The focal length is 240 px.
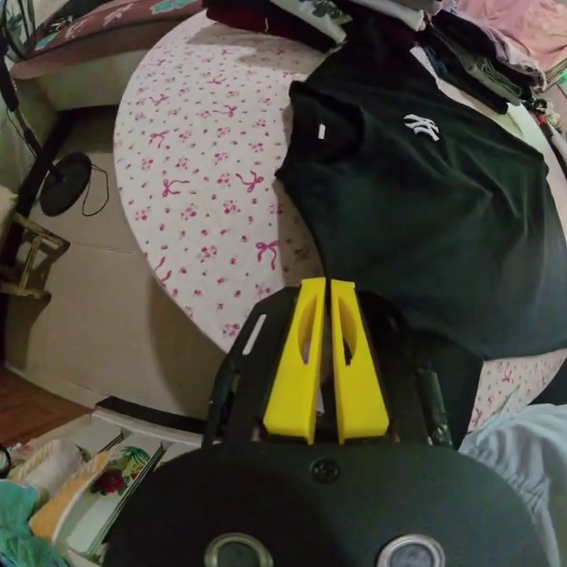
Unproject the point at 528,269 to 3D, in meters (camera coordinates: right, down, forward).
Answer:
(0.423, -0.026, 0.278)

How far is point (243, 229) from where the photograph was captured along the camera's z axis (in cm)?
24.3

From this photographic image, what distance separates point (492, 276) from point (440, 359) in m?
0.162

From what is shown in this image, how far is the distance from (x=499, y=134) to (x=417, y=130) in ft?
0.956

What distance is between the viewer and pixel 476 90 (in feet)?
1.157

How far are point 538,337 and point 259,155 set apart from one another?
1.700 feet

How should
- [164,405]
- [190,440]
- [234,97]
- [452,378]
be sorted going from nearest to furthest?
[452,378] → [234,97] → [190,440] → [164,405]

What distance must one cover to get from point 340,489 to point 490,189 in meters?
0.473

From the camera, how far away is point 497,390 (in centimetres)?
23.5

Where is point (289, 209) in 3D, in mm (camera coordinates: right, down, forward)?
(6, -79, 252)

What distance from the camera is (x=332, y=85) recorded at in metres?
0.291

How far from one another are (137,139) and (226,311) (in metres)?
0.250

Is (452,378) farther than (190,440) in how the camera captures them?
No

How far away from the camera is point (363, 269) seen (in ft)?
0.798

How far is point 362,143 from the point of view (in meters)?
0.260

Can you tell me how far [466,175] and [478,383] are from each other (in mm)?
318

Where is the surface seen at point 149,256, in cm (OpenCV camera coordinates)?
(-13.8, -2.7, 22.9)

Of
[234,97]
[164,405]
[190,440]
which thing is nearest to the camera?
[234,97]

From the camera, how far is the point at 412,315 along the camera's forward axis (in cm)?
23.6

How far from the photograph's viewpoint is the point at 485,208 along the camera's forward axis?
28.5 centimetres

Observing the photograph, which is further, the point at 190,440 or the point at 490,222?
the point at 190,440

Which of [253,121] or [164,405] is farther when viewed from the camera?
[164,405]

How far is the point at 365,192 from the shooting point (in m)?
0.260
